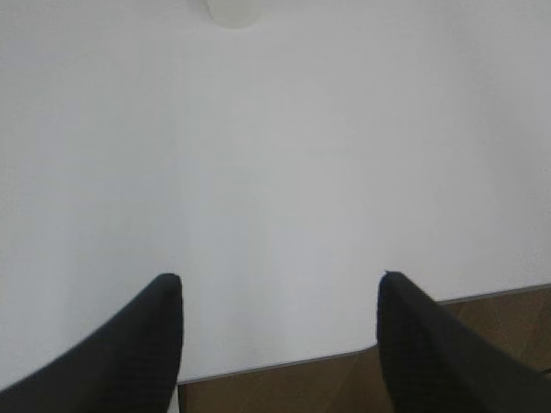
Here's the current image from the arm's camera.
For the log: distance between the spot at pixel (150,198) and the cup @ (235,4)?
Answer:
Straight line: 20.2 cm.
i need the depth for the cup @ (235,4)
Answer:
The camera is 42.5 cm from the cup @ (235,4).
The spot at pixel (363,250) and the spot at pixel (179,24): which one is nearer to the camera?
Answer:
That's the spot at pixel (363,250).
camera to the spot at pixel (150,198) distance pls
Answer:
Looks like 37.3 cm.
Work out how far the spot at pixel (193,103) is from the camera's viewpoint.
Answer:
Looks like 41.6 cm.
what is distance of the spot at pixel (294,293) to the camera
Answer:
Estimated at 34.2 cm.
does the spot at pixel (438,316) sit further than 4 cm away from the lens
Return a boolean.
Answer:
True
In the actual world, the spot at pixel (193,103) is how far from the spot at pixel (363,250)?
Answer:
roughly 20.2 cm
